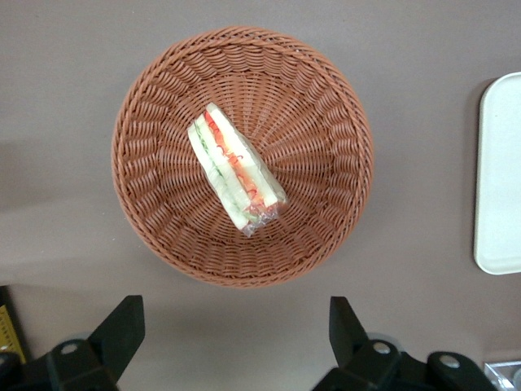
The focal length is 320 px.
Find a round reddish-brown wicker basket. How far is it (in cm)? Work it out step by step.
Location: (147, 211)
Edges: (119, 199), (365, 117)
Size in the image = sqrt((365 - 119)^2 + (199 - 117)^2) = 259 px
Real size: about 28.7 cm
Distance from the camera = focal length * real size / size in the image = 320 * 28.7 / 259 = 35.5 cm
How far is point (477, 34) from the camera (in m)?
0.366
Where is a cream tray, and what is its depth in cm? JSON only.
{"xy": [498, 171], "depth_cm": 40.8}
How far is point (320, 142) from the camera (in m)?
0.384
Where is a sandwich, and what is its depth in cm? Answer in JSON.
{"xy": [234, 171], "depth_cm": 30.3}
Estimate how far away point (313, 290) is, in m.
0.453
